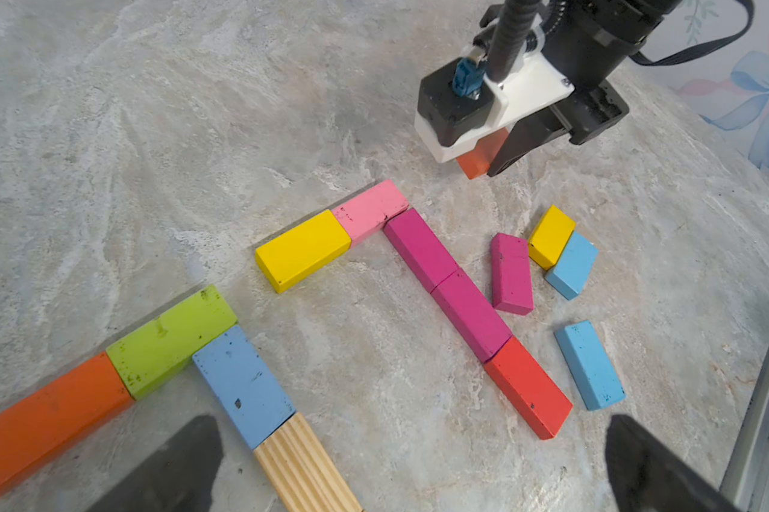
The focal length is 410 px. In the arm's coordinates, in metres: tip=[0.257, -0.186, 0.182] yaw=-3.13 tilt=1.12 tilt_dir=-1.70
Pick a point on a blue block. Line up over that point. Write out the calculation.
Blue block: at (248, 391)
Going straight down, the gripper lands at: (329, 478)
Gap right in the picture: about -0.051 m
Gap up in the picture: about 0.038 m
Picture right, in the arm's axes = (cos(yaw), sin(yaw)) = (cos(-3.13), sin(-3.13)) = (-1.000, -0.012)
Picture up, in the arm's axes = (-sin(yaw), cos(yaw)) = (0.012, -1.000)
Move = gap right * picture right + gap up * picture up = -0.051 * (-1.000, -0.012) + 0.038 * (0.012, -1.000) = (0.051, -0.037) m
Target = tip + move = (0.257, -0.186) + (0.051, -0.037) = (0.308, -0.223) m
Length of the move = sqrt(0.051^2 + (-0.037)^2) = 0.063 m
Lined up already (within 0.02 m)? 0.063 >= 0.02, so no
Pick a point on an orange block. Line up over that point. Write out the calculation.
Orange block: at (47, 421)
Going straight down, the gripper lands at: (329, 478)
Gap right in the picture: about -0.139 m
Gap up in the picture: about 0.019 m
Picture right, in the arm's axes = (cos(yaw), sin(yaw)) = (cos(-3.13), sin(-3.13)) = (-1.000, -0.012)
Picture up, in the arm's axes = (-sin(yaw), cos(yaw)) = (0.012, -1.000)
Move = gap right * picture right + gap up * picture up = -0.139 * (-1.000, -0.012) + 0.019 * (0.012, -1.000) = (0.139, -0.017) m
Target = tip + move = (0.257, -0.186) + (0.139, -0.017) = (0.396, -0.203) m
Length of the move = sqrt(0.139^2 + (-0.017)^2) = 0.140 m
Lined up already (within 0.02 m)? 0.140 >= 0.02, so no
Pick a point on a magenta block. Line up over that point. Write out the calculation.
Magenta block: at (513, 298)
Going straight down, the gripper lands at: (329, 478)
Gap right in the picture: about 0.129 m
Gap up in the picture: about 0.114 m
Picture right, in the arm's axes = (cos(yaw), sin(yaw)) = (cos(-3.13), sin(-3.13)) = (-1.000, -0.012)
Picture up, in the arm's axes = (-sin(yaw), cos(yaw)) = (0.012, -1.000)
Move = gap right * picture right + gap up * picture up = 0.129 * (-1.000, -0.012) + 0.114 * (0.012, -1.000) = (-0.128, -0.116) m
Target = tip + move = (0.257, -0.186) + (-0.128, -0.116) = (0.129, -0.302) m
Length of the move = sqrt((-0.128)^2 + (-0.116)^2) = 0.173 m
Lined up already (within 0.02 m)? 0.173 >= 0.02, so no
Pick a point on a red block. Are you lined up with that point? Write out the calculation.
Red block: at (513, 368)
Going straight down, the gripper lands at: (329, 478)
Gap right in the picture: about 0.122 m
Gap up in the picture: about 0.064 m
Picture right, in the arm's axes = (cos(yaw), sin(yaw)) = (cos(-3.13), sin(-3.13)) = (-1.000, -0.012)
Picture up, in the arm's axes = (-sin(yaw), cos(yaw)) = (0.012, -1.000)
Move = gap right * picture right + gap up * picture up = 0.122 * (-1.000, -0.012) + 0.064 * (0.012, -1.000) = (-0.121, -0.065) m
Target = tip + move = (0.257, -0.186) + (-0.121, -0.065) = (0.136, -0.251) m
Length of the move = sqrt((-0.121)^2 + (-0.065)^2) = 0.137 m
Lined up (within 0.02 m)? 0.137 >= 0.02, so no
